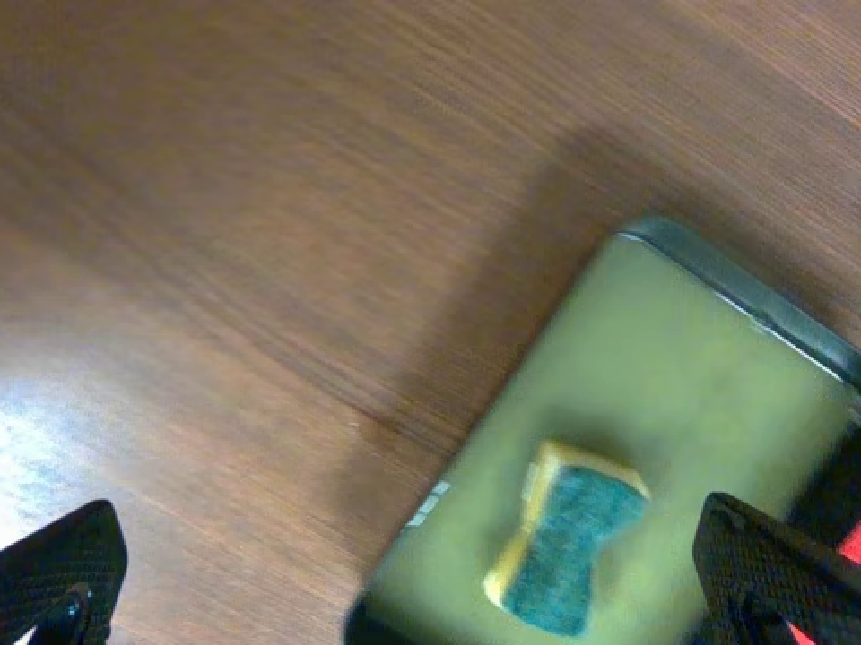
Q1. How far must the jaws travel forward to reach the level of the sponge at pixel column 585, row 493, in inches?
A1. Around 6.1 inches.

Q2. The sponge at pixel column 585, row 493, relative to the gripper: left side or right side?
A2. Right.

